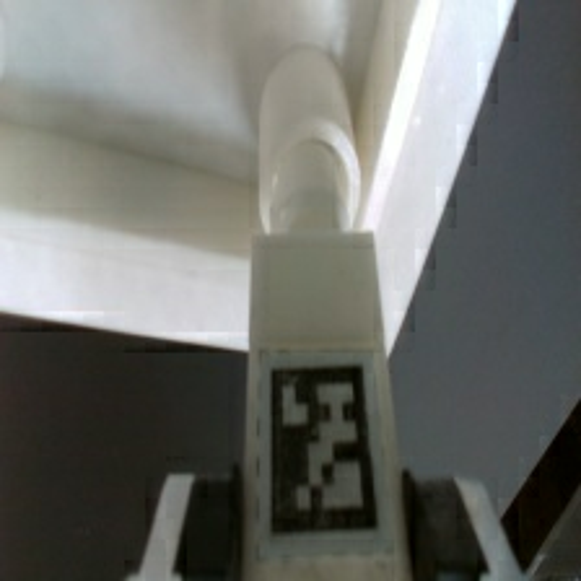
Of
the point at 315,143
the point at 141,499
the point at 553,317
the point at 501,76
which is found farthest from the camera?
the point at 141,499

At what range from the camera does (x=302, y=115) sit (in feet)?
0.39

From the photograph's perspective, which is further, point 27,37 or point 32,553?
point 32,553

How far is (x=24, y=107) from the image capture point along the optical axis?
5.49 inches

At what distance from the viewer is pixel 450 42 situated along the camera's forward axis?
11.5 cm

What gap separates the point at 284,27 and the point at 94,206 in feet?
0.23

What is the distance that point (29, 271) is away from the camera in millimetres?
136

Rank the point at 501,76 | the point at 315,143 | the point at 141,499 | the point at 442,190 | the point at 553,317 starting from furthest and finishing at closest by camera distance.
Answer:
the point at 141,499 > the point at 553,317 > the point at 501,76 > the point at 442,190 > the point at 315,143

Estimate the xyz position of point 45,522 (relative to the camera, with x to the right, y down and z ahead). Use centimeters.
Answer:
(-15.2, 8.1, 25.0)

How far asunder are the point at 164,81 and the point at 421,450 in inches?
7.55

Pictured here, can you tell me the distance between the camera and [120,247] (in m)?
0.14

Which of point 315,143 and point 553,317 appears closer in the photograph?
point 315,143

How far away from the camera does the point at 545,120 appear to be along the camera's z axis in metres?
0.17

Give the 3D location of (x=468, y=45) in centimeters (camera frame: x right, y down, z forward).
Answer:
(4.9, -3.8, 11.6)

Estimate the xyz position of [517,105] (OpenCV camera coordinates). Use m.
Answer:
(0.087, -0.040, 0.161)

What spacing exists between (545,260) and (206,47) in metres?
0.17

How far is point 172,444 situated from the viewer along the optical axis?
0.23 meters

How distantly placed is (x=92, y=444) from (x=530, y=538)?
963 mm

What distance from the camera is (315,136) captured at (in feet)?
0.38

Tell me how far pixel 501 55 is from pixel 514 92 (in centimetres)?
1.2

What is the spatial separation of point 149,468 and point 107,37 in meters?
0.15

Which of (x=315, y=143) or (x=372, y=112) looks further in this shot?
(x=372, y=112)

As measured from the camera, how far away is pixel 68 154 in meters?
0.14
